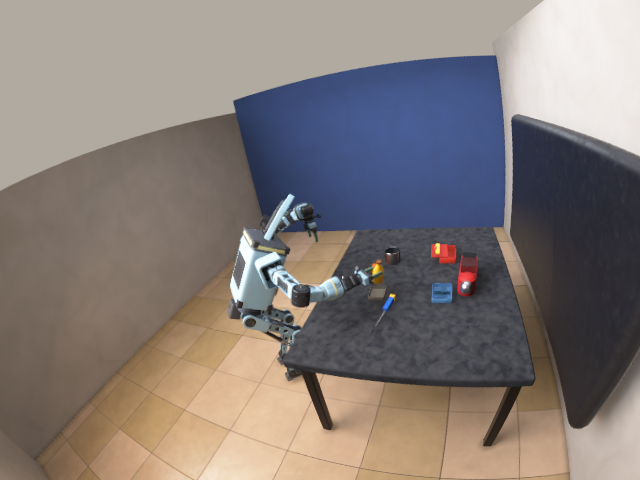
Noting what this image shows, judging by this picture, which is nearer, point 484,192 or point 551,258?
point 551,258

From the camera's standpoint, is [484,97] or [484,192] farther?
[484,192]

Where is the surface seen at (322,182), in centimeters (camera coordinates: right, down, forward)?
(3.8, -87.6, 446.5)

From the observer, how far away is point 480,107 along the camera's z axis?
316.2 cm

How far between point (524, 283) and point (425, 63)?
288.5 centimetres

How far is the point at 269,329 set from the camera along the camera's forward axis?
78.77 inches

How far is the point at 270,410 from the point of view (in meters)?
1.97

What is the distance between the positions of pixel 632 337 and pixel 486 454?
1248 millimetres

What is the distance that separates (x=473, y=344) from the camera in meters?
1.25

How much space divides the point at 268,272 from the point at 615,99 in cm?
209.8

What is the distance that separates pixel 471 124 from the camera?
10.863 ft

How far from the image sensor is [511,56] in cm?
221.3

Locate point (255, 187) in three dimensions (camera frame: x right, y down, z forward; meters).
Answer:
(-1.101, -0.896, 4.931)

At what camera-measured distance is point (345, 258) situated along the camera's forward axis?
2.30m

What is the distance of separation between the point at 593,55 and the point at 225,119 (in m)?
4.62

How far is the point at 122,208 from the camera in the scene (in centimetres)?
272.5

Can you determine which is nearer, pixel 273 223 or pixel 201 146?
pixel 273 223

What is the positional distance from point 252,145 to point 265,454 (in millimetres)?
4265

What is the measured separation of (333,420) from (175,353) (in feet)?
6.07

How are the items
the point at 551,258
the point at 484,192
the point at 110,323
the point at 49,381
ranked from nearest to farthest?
the point at 551,258 < the point at 49,381 < the point at 110,323 < the point at 484,192

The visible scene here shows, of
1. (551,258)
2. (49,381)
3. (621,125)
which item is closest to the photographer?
(621,125)

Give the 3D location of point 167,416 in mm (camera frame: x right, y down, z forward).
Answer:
(-1289, 1492, 1968)

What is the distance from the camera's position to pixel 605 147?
0.70 meters
